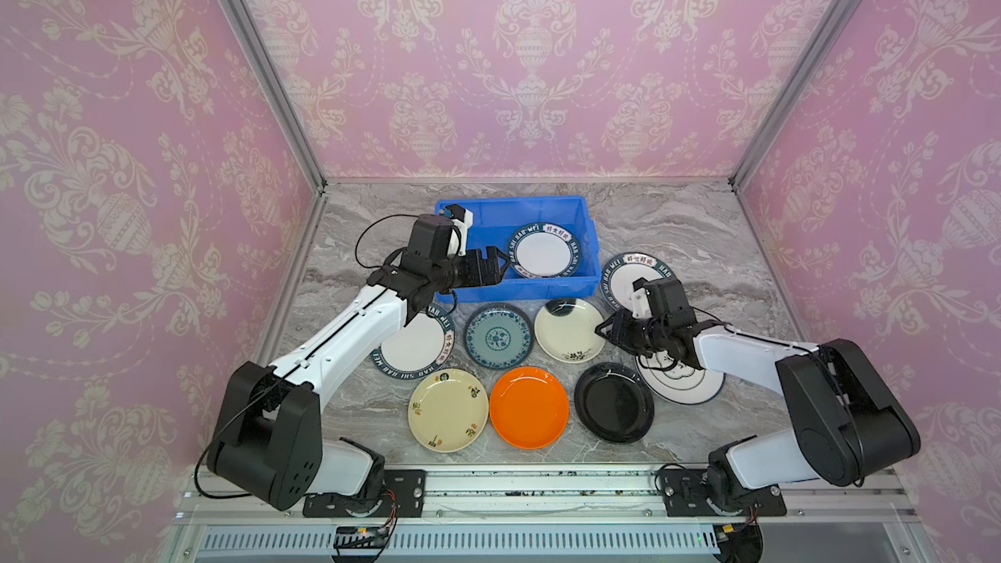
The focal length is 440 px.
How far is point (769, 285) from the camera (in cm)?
102.5
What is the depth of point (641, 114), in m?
1.105
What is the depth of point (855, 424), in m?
0.448
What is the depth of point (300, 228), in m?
1.195
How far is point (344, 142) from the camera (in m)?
1.181
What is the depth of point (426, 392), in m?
0.849
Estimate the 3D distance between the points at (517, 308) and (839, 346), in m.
0.605
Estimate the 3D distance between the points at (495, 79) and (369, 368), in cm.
69.7
